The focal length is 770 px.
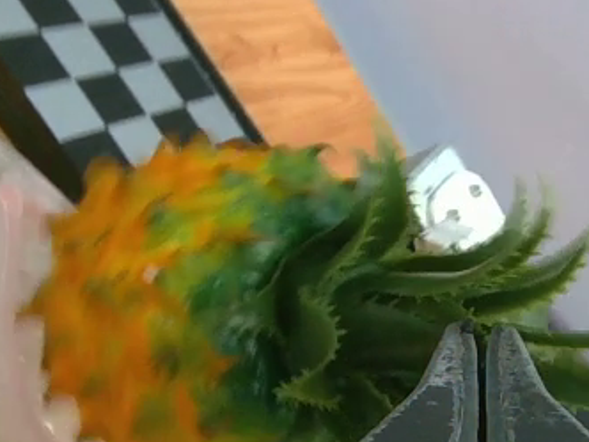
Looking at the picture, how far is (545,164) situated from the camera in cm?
79.3

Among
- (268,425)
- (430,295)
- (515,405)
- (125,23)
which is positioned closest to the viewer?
(515,405)

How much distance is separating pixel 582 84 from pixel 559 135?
60 millimetres

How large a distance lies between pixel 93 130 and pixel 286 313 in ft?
1.220

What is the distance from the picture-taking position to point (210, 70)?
61.7cm

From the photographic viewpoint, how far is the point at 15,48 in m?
0.519

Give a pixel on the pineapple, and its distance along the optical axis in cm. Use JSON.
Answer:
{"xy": [178, 313], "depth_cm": 18.8}

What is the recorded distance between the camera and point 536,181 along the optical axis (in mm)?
805

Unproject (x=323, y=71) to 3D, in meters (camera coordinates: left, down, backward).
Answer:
(-0.032, -0.148, -0.784)

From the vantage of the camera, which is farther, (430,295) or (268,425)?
(268,425)

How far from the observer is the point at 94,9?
574mm

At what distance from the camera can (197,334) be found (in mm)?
185

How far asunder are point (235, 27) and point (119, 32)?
0.548 feet

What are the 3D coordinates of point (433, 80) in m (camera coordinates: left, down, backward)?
(-0.155, -0.156, -0.848)

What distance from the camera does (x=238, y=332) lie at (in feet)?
0.598

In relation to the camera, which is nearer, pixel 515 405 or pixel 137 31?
pixel 515 405

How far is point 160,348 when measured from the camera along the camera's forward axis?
190 millimetres

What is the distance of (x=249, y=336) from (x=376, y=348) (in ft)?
0.103
